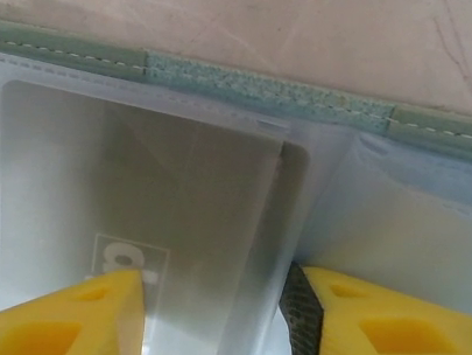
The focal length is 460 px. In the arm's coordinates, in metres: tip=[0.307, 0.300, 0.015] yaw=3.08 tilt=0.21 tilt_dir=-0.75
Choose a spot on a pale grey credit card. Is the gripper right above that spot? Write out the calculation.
Pale grey credit card: pixel (136, 188)
Spot straight below the gripper: (221, 280)
Gap right in the image ≈ -0.017 m
Gap up in the image ≈ 0.021 m
Image right, in the arm's axes = (cos(yaw), sin(yaw)) = (cos(3.08), sin(3.08)) = (-0.998, 0.062)
Image up, in the arm's axes = (-sin(yaw), cos(yaw)) = (-0.062, -0.998)
Move = gap right × image right + gap up × image up = -0.017 × (-0.998, 0.062) + 0.021 × (-0.062, -0.998) = (0.016, -0.022) m
Target = tip + move = (0.307, 0.300) + (0.016, -0.022) = (0.323, 0.278) m
Length of the move = √(0.016² + (-0.022)²) = 0.027 m
Lined up (within 0.02 m)? 0.027 ≥ 0.02, so no
